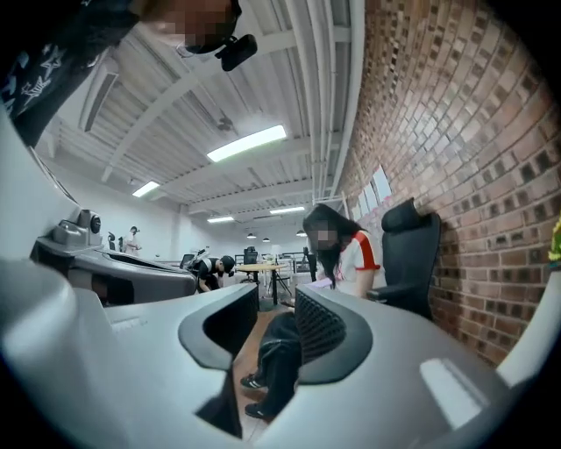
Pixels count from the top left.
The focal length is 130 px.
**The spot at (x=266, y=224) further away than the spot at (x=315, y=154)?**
yep

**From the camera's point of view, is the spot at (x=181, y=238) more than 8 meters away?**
nope

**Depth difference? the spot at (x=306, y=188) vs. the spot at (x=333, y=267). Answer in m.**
approximately 2.82 meters

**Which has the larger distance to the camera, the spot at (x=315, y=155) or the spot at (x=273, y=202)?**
the spot at (x=273, y=202)

